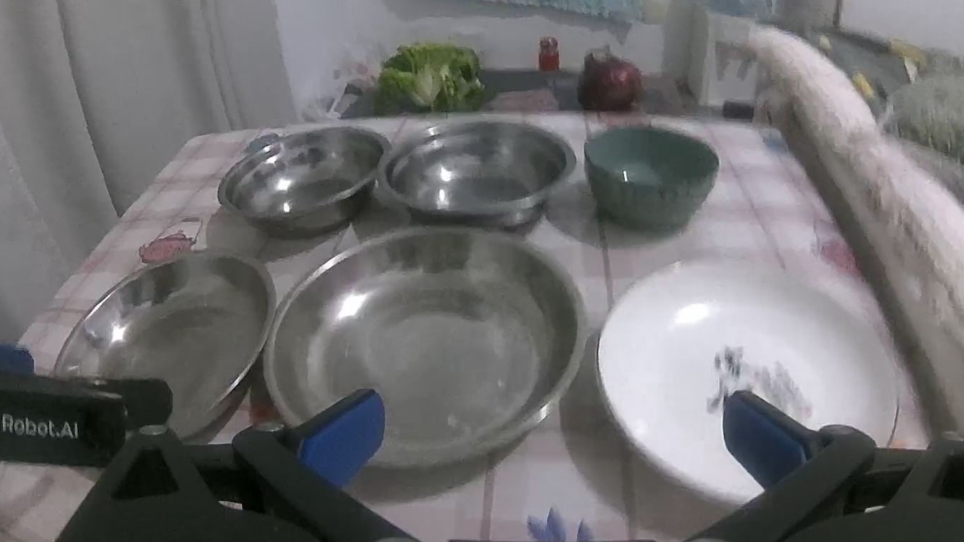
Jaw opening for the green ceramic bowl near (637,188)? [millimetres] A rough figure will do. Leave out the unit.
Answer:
103
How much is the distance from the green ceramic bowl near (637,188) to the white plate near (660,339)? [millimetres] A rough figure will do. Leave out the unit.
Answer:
132
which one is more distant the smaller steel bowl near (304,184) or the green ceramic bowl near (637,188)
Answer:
smaller steel bowl
